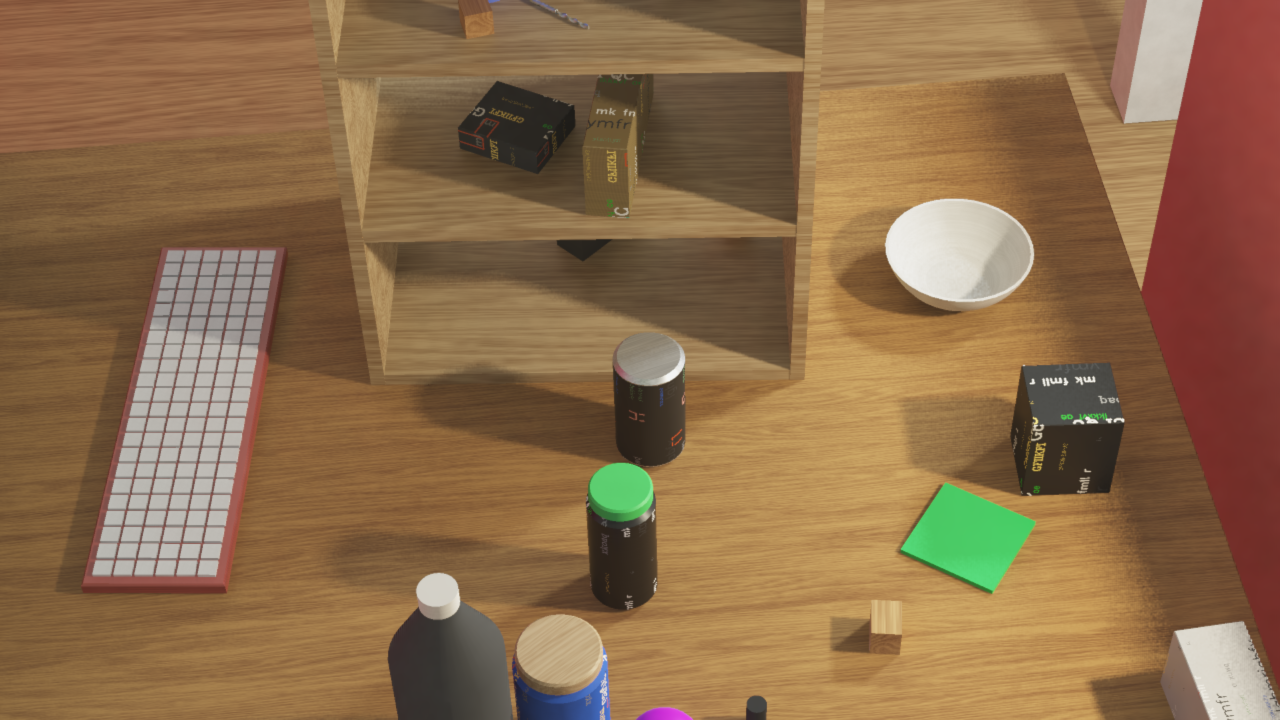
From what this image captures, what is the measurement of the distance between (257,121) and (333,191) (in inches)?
58.17

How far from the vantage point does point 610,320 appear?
2171mm

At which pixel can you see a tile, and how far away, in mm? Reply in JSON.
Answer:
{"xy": [968, 537], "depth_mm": 1989}

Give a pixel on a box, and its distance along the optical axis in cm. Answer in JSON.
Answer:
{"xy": [615, 142], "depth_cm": 193.5}

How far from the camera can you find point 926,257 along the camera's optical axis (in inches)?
87.93

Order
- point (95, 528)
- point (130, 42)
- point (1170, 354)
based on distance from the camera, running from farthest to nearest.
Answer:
1. point (130, 42)
2. point (1170, 354)
3. point (95, 528)

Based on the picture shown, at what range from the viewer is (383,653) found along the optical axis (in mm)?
1921

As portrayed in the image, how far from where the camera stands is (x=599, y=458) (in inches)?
81.44

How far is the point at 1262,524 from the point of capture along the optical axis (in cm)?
233.6

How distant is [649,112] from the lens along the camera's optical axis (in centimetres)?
208.4

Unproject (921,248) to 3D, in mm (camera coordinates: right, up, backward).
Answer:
(287, 114, -2233)

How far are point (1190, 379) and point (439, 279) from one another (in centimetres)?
91.4

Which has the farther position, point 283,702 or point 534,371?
point 534,371

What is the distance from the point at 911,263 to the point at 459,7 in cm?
59.4

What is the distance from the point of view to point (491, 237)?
6.533ft

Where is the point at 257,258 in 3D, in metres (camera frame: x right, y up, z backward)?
(-0.391, 0.104, -2.241)

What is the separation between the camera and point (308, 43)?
3.891 metres

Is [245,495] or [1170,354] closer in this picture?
[245,495]

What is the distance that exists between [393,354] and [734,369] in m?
0.334
